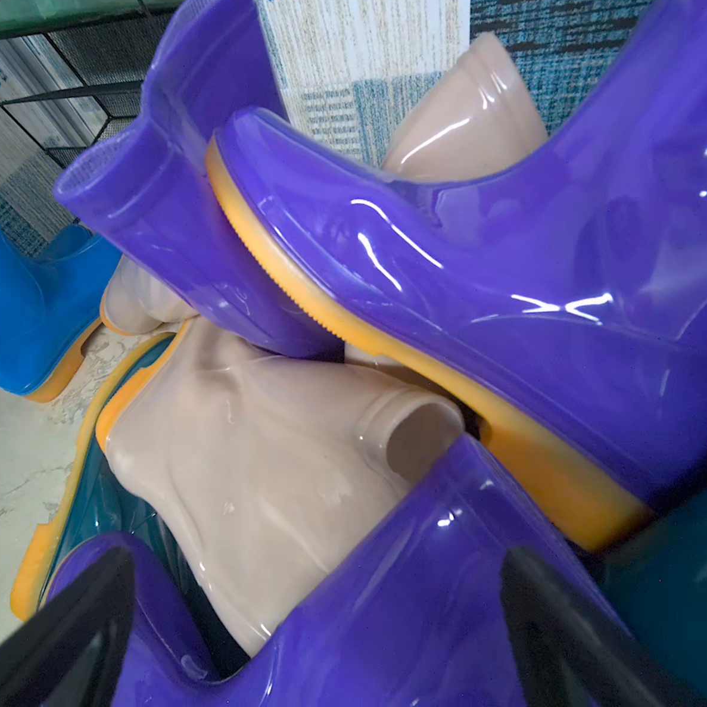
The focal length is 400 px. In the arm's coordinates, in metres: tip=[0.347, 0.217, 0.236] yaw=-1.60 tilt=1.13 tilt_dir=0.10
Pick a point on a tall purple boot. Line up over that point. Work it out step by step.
Tall purple boot: pixel (394, 636)
Going straight down, the gripper lands at: (373, 611)
Gap right in the image ≈ 0.006 m
Gap up in the image ≈ -0.007 m
Image right, in the arm's axes = (cos(yaw), sin(yaw)) = (cos(-1.60), sin(-1.60)) = (-0.029, -1.000)
Image up, in the arm's axes = (-sin(yaw), cos(yaw)) = (1.000, -0.029)
Move = gap right × image right + gap up × image up = 0.006 × (-0.029, -1.000) + (-0.007) × (1.000, -0.029) = (-0.007, -0.006) m
Goal = tip + move = (0.347, 0.217) + (-0.007, -0.006) = (0.340, 0.211) m
Distance to move = √((-0.007)² + (-0.006)²) = 0.009 m
Already lined up (within 0.02 m)? 0.009 < 0.02, so yes
